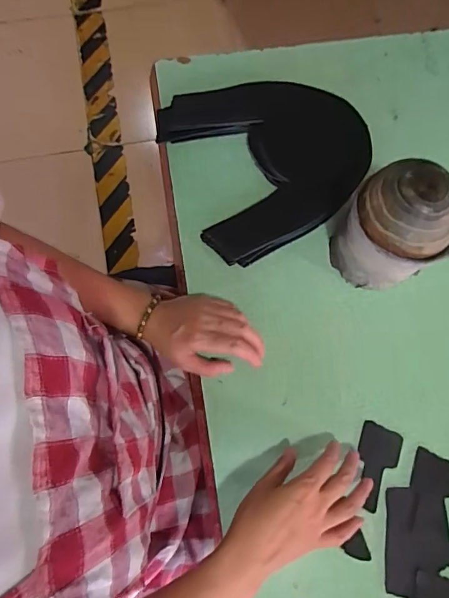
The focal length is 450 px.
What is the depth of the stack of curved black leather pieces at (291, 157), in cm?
58.4
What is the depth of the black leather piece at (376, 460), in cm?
51.1
